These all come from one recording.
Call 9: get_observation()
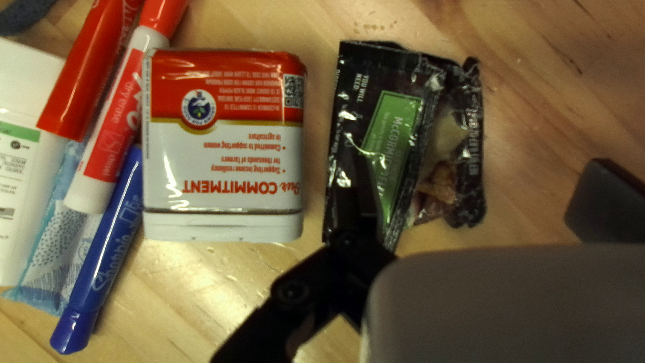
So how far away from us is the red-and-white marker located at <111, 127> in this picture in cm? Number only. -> 16.8
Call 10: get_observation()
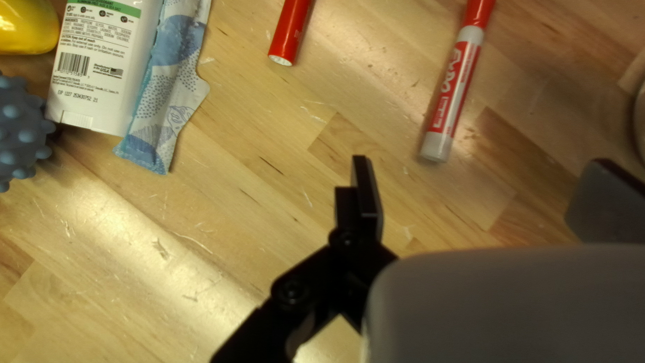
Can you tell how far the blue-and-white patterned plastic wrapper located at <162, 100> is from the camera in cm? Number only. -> 23.2
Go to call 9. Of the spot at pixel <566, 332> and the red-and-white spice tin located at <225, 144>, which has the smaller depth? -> spot at pixel <566, 332>
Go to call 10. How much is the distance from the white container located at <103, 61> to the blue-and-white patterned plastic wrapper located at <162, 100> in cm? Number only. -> 3.9
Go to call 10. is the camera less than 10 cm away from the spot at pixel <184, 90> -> No.
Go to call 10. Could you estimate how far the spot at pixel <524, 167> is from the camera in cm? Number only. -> 25.2
